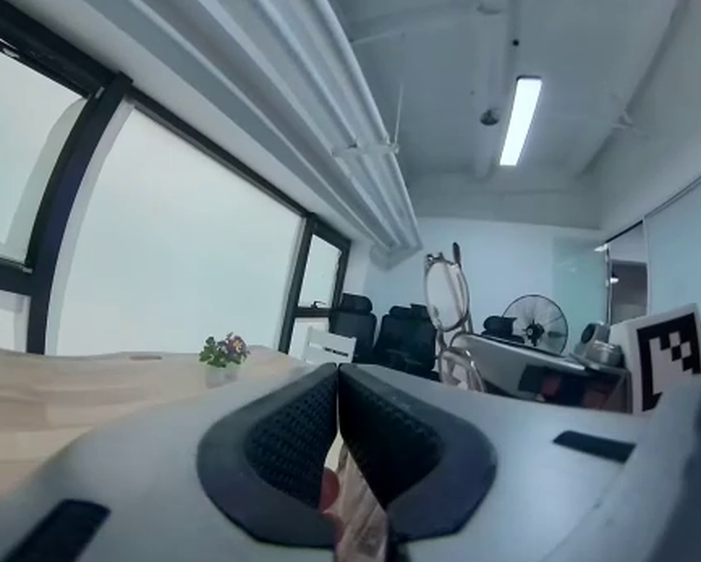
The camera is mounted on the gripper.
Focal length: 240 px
the surface at column 544, row 311 depth from viewpoint: 2.26 m.
the surface at column 264, row 238 depth from viewpoint: 1.71 m.
the surface at column 387, row 182 depth: 1.89 m.
